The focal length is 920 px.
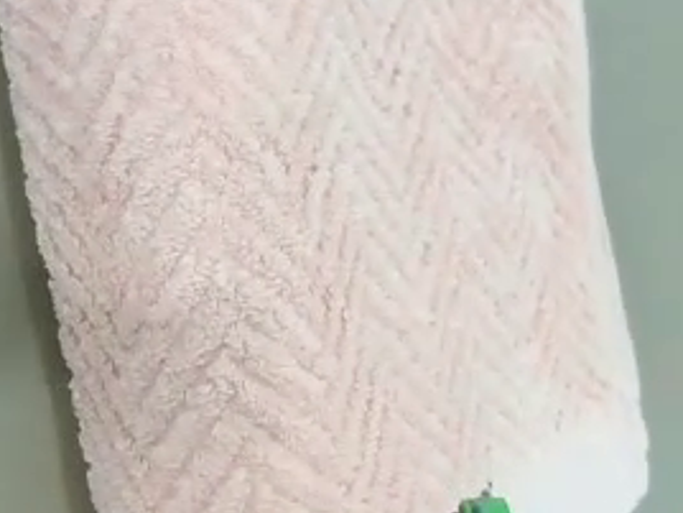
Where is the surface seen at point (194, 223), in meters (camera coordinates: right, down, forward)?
(-0.031, -0.007, 0.193)

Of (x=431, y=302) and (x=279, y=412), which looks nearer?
(x=279, y=412)

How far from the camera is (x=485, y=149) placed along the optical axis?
0.890ft

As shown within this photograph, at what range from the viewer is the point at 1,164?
22.7cm

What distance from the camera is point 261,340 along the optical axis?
199mm

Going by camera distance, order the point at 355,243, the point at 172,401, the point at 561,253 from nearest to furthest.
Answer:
the point at 172,401 → the point at 355,243 → the point at 561,253

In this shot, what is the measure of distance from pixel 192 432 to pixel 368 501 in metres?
0.051

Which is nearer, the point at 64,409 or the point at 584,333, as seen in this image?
the point at 64,409

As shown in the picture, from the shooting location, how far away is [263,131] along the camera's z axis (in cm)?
20.5

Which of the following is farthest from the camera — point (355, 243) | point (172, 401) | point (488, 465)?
point (488, 465)

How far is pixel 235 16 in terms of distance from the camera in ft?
0.665

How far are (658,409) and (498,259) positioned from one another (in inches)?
9.31

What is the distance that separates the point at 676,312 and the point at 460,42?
27.5cm

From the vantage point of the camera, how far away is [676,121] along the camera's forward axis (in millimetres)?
500

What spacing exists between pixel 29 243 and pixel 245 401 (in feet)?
0.257

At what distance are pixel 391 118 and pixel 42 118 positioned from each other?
0.298 feet

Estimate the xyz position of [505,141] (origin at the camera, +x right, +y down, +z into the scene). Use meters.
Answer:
(0.051, -0.035, 0.279)

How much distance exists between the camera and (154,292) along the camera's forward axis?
0.630ft

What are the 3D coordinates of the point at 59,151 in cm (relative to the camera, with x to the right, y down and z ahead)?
(-6.1, -2.3, 19.4)

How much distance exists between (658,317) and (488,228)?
236mm

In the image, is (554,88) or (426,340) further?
(554,88)

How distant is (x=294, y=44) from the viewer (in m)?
0.215

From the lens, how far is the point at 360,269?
0.736 feet
